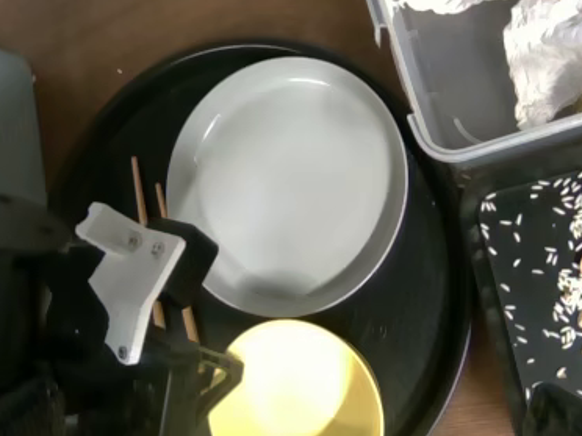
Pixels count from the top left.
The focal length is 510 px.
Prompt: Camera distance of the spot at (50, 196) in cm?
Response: 45.6 centimeters

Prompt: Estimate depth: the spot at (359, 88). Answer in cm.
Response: 35.5 centimeters

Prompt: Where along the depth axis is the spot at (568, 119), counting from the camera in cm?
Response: 22.8 centimeters

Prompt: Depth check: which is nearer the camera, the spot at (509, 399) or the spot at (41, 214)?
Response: the spot at (41, 214)

